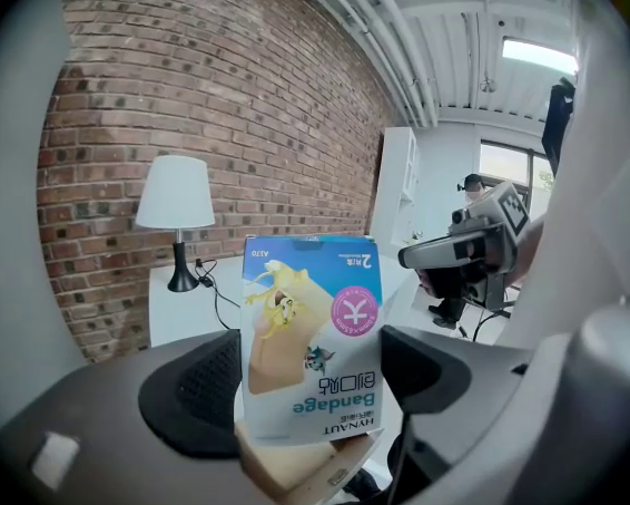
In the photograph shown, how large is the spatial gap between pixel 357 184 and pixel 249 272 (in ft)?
4.921

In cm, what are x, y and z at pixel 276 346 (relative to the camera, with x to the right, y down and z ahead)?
(-2.1, 5.1, 8.4)

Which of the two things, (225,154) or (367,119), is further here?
(367,119)

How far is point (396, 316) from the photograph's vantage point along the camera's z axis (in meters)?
1.599

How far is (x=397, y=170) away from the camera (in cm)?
142.6

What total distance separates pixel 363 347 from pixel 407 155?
1.804 m

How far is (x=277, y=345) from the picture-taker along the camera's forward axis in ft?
0.277

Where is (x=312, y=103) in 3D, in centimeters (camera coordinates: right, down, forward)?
(-1.2, -87.2, 78.8)

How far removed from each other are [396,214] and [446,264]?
1.533 m

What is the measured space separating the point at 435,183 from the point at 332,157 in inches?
77.88

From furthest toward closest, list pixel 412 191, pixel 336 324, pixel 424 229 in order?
pixel 424 229 > pixel 412 191 > pixel 336 324

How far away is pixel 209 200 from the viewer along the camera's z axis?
0.420 metres

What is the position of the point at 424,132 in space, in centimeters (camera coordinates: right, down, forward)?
(174.5, -188.6, 204.5)

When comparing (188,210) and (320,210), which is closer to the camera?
(188,210)

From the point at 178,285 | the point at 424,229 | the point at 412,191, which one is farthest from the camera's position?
the point at 424,229

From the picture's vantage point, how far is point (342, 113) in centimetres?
99.3

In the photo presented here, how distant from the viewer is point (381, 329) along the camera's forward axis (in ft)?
0.293

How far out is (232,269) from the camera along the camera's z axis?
61.7 centimetres

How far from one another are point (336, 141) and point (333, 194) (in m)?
0.382

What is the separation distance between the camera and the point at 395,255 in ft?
5.113

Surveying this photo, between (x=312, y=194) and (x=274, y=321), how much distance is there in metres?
1.013

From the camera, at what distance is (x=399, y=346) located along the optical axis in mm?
70
